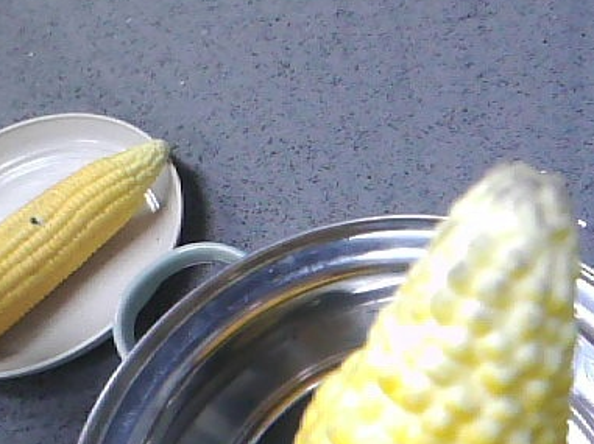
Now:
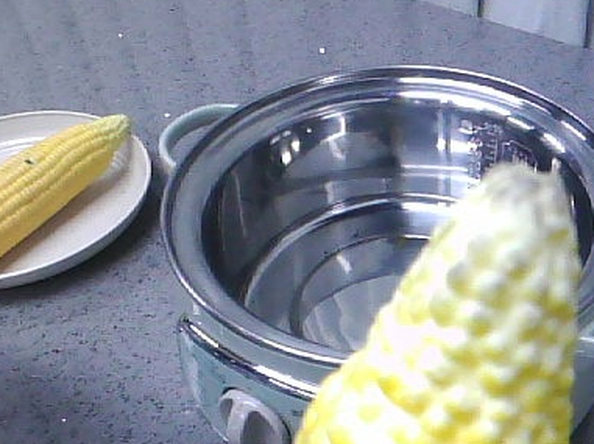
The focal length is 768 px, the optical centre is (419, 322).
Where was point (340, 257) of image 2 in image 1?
hidden
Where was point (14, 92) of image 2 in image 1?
[71, 61]
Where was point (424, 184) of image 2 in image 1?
hidden
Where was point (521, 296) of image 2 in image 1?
moved
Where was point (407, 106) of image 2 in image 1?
hidden
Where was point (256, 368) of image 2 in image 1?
out of view
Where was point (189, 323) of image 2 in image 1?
out of view
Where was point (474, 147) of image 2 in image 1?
hidden
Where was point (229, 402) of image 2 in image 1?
out of view
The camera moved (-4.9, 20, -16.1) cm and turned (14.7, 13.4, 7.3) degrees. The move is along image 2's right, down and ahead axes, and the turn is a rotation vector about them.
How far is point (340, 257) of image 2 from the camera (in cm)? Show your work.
Match in image 1: hidden, so can't triangulate
Depth by eye: about 50.4 cm
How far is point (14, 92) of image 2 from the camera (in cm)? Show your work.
Match in image 1: (71, 61)
Lens distortion: small
With the camera's turn undone = (71, 61) rotated by (-14.7, -13.4, -7.3) degrees = (-174, 307)
Shift in y = 307 - 92 = 215 px
Pixels from centre = 307 - 322 = -15 px
Depth = (focal length * move down - pixels from centre * move ahead) / shift = (768 * 20 - (-15) * (-16.1)) / 215 = (15360 - 241.5) / 215 = 15118.5 / 215 = 70.3 cm
